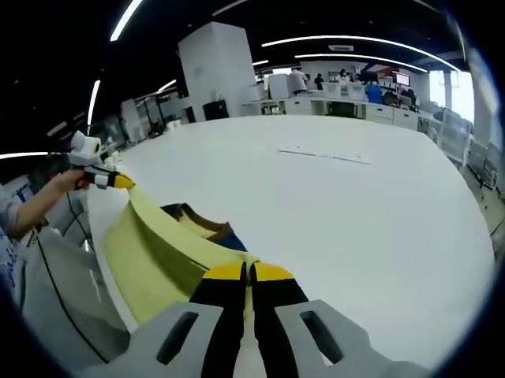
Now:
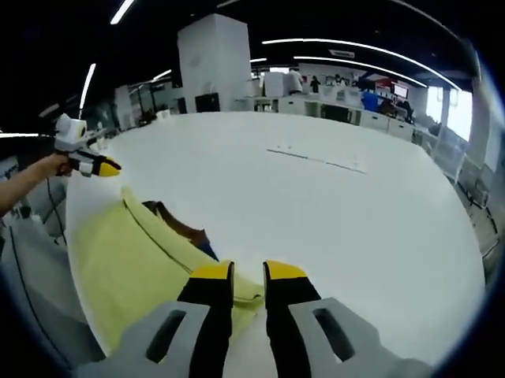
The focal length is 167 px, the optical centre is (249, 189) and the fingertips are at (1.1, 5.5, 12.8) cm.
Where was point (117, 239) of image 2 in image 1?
[140, 241]
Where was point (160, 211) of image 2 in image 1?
[186, 211]
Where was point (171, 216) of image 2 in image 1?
[196, 215]
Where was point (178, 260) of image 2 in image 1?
[196, 259]
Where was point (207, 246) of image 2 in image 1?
[232, 237]
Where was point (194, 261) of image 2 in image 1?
[212, 258]
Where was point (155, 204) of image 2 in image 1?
[180, 206]
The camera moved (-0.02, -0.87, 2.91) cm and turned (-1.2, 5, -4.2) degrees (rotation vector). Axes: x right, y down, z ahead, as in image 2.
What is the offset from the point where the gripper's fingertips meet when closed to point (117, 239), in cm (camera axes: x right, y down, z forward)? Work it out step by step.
Match in image 1: (140, 241)
Lens distortion: too large to triangulate
Depth ≈ 21.3 cm
Right of the camera ≈ -22.9 cm
Down from the camera ≈ 8.6 cm
From the fingertips = (right, down, depth) − fingertips = (-22.9, 8.6, 21.3) − (1.1, 5.5, 12.8) = (-24.0, 3.1, 8.5) cm
Between the fingers? no
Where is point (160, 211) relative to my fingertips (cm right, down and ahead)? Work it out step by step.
Match in image 1: (186, 211)
Lens distortion: too large to triangulate
Depth ≈ 26.9 cm
Right of the camera ≈ -15.9 cm
Down from the camera ≈ 4.0 cm
From the fingertips = (right, down, depth) − fingertips = (-15.9, 4.0, 26.9) − (1.1, 5.5, 12.8) = (-17.0, -1.5, 14.1) cm
Between the fingers? no
